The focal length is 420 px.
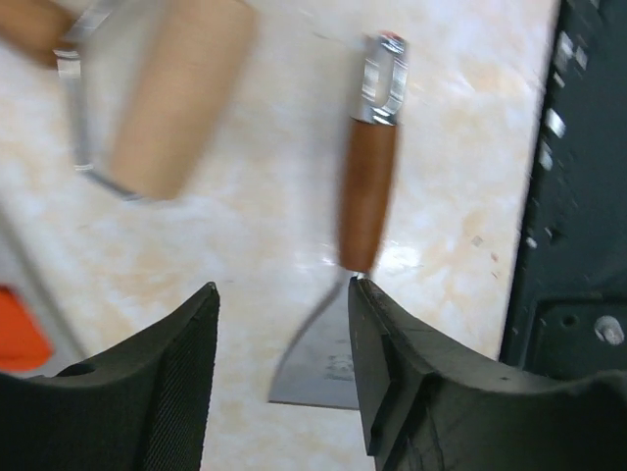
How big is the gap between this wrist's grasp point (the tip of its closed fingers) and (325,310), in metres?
0.111

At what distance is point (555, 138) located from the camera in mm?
217

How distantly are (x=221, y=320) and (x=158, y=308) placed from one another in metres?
0.040

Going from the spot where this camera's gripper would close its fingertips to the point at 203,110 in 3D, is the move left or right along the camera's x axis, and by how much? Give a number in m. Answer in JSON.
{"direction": "left", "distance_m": 0.040}

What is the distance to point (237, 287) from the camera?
0.251 metres

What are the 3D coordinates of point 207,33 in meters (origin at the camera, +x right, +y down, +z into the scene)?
(-0.043, -0.081, 0.168)

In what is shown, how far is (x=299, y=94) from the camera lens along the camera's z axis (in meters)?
0.211

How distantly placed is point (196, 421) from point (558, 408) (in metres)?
0.083

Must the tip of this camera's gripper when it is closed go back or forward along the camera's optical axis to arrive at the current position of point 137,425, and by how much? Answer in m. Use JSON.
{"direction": "back", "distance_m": 0.089}

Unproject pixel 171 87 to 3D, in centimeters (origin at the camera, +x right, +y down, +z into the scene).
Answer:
(-5.9, -6.2, 17.3)

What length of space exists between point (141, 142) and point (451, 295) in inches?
7.34

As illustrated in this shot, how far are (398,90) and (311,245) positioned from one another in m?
0.094

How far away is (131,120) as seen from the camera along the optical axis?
0.180 metres

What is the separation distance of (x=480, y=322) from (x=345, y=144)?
0.134m

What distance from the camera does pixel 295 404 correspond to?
0.282 meters

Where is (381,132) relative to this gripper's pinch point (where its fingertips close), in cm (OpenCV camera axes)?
(3.9, -6.6, 4.5)

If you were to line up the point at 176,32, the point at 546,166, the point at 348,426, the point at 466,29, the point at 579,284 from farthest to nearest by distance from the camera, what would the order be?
the point at 348,426 → the point at 579,284 → the point at 546,166 → the point at 466,29 → the point at 176,32

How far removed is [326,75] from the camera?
20.8 cm

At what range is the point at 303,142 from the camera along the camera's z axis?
220mm

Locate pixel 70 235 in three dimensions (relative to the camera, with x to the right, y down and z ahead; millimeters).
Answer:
(-143, 0, 240)

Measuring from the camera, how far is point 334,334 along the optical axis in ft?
0.857

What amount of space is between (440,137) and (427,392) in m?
0.174

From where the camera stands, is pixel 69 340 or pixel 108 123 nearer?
pixel 108 123

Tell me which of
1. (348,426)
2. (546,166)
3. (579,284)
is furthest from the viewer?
(348,426)

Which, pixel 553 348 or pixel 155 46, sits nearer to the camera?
pixel 155 46

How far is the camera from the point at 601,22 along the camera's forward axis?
0.650 ft
